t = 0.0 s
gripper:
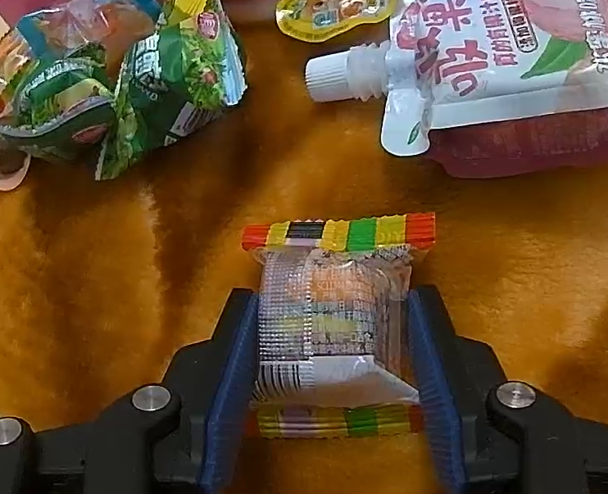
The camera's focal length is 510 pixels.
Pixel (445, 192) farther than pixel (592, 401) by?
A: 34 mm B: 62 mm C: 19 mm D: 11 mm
A
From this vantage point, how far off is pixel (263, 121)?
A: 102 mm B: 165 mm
B
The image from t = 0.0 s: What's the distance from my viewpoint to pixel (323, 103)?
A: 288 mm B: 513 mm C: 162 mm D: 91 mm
C
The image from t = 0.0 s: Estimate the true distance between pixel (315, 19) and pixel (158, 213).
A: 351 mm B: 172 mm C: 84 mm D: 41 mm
C
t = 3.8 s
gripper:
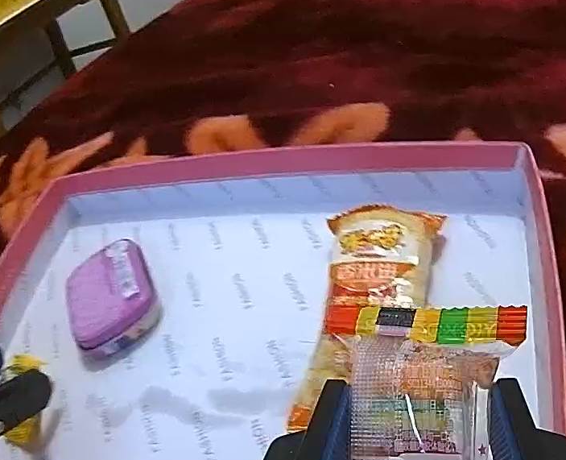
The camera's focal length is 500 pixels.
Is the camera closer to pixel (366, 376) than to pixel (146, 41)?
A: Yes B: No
A
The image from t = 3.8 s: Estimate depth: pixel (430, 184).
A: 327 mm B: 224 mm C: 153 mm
B
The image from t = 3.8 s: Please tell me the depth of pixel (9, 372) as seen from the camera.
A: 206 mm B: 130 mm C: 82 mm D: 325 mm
A
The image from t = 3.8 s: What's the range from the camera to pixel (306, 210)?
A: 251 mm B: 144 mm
A
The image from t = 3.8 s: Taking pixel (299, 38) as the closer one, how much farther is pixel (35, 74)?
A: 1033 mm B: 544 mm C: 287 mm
A
